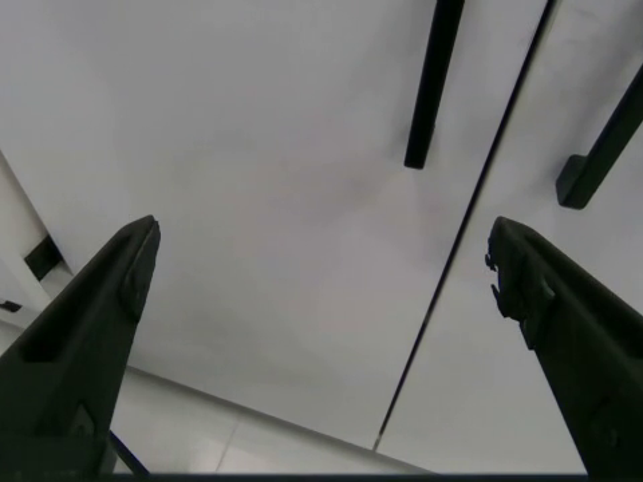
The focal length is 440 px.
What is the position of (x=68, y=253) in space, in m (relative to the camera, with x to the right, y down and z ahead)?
(-0.272, 0.014, 0.455)

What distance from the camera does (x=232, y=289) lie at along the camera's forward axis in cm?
41.1

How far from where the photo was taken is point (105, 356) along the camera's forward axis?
0.283 ft

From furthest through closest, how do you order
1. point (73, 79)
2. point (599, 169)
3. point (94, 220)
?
point (94, 220)
point (73, 79)
point (599, 169)

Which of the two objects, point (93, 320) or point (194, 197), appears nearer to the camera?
point (93, 320)

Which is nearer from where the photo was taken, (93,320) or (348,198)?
(93,320)

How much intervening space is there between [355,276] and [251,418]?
1.245 feet

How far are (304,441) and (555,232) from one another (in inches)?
18.59

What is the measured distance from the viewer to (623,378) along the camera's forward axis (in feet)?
0.248

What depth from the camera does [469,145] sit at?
0.238 metres

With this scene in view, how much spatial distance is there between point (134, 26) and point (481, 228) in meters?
0.236

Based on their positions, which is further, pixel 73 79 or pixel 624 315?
pixel 73 79

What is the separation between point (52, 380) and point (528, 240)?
10.8 centimetres

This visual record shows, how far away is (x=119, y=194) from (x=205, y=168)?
0.099m

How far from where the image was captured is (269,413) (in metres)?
0.589

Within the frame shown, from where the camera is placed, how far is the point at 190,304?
1.498ft

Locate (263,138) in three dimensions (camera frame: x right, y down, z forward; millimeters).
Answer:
(-37, -65, 275)

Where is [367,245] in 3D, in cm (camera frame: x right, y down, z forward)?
(3.2, 0.4, 31.5)

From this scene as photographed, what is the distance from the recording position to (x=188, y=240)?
37.5 cm

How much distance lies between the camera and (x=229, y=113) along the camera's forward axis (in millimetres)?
268

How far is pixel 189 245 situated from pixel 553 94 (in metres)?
0.291

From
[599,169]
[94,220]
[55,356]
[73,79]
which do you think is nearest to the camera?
[55,356]

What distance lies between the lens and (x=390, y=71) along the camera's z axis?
22.4cm
